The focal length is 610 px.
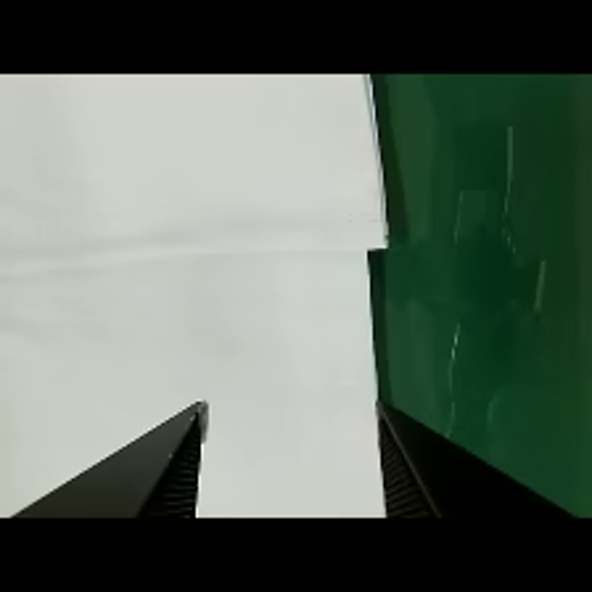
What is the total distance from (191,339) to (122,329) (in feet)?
0.131

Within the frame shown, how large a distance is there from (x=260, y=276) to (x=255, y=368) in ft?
0.164

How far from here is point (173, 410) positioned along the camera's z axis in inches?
13.37

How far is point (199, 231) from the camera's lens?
307 mm

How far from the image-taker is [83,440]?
0.360 meters

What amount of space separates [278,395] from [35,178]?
0.565 feet

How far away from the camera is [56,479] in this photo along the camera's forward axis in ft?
1.224

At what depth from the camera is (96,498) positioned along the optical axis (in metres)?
0.111

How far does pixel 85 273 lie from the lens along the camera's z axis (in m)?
0.329

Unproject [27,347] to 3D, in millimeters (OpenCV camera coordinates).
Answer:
(-132, 11, 352)

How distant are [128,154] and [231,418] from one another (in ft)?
0.487

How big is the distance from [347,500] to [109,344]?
6.14 inches

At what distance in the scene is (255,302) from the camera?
0.310 meters

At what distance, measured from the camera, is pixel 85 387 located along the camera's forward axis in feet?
1.146

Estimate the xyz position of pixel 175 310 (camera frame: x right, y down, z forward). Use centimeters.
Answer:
(-4.3, -1.0, 32.2)

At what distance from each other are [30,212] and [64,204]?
0.85 inches

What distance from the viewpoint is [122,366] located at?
0.340 meters

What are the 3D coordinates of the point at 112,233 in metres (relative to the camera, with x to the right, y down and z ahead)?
(-0.076, -0.050, 0.319)
